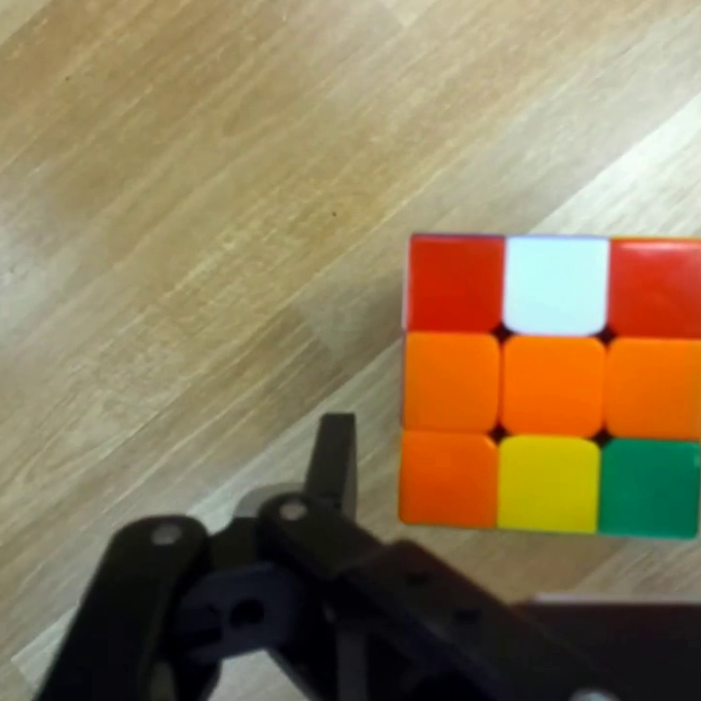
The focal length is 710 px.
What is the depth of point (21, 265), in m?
0.201
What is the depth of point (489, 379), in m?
0.139
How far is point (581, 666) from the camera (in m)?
0.075
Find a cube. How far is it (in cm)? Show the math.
Position in the image: (554, 385)
Edge pixels: (549, 531), (559, 237)
Size in the image = √((559 − 549)² + (531 − 237)²) = 294 px
Real size ≈ 5.7 cm
Depth = focal length × real size / size in the image = 710 × 5.7 / 294 = 13.8 cm
